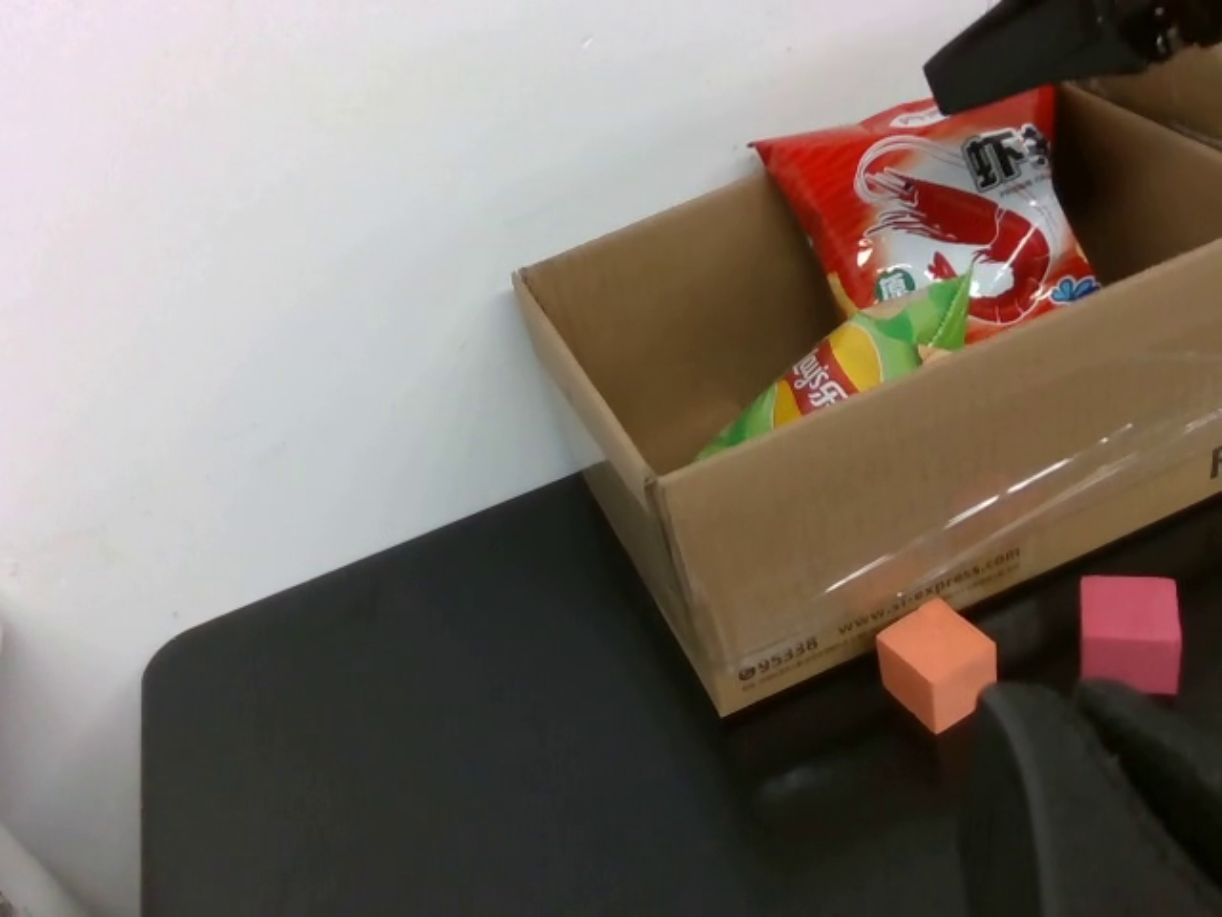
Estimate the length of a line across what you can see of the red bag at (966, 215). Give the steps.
Real size ≈ 12.2 cm
Edge pixels: (818, 254), (1054, 193)
Size in pixels = sqrt((1054 - 818)^2 + (254 - 193)^2) = 244 px
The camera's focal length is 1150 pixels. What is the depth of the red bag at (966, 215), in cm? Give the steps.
Distance from the camera = focal length * real size / size in pixels = 1150 * 12.2 / 244 = 57.5 cm
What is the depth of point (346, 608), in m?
0.672
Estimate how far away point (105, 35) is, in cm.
51.5
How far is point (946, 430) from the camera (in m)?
0.479
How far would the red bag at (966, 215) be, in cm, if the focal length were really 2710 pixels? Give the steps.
Distance from the camera = focal length * real size / size in pixels = 2710 * 12.2 / 244 = 135.5 cm
